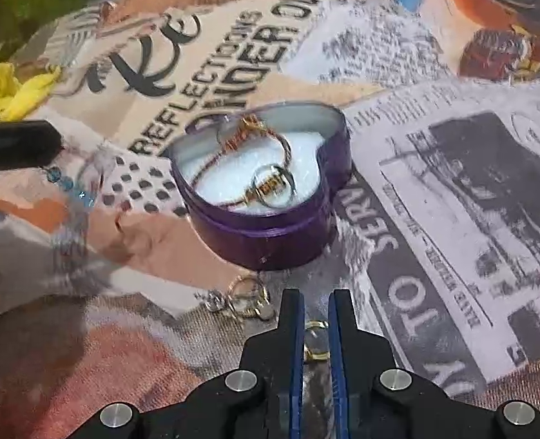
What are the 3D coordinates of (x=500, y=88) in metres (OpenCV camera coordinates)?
(0.191, -0.110, 0.280)

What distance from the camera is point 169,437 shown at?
69mm

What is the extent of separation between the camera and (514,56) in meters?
0.340

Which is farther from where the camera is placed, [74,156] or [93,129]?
[93,129]

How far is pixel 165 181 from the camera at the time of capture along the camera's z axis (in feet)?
0.821

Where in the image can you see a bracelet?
(270, 160)

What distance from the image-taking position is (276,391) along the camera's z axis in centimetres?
8.0

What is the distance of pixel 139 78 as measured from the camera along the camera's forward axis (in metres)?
0.336

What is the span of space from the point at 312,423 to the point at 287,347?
0.061m

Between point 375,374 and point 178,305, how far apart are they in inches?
4.81

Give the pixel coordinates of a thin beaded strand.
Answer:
(69, 184)

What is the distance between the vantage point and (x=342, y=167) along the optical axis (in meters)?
0.213

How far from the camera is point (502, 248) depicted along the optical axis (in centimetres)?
16.7

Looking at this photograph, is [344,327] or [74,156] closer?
[344,327]

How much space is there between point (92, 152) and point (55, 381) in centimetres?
16.8

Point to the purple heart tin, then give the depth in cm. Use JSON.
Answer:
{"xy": [270, 223], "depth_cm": 16.7}

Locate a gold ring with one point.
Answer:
(315, 338)

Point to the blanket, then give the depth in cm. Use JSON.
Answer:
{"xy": [514, 179], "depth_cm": 19.8}

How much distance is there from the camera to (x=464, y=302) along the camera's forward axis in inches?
5.96

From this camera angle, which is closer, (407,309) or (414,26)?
(407,309)

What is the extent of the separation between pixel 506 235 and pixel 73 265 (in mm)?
224

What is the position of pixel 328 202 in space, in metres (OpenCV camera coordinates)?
(0.027, -0.008, 0.181)
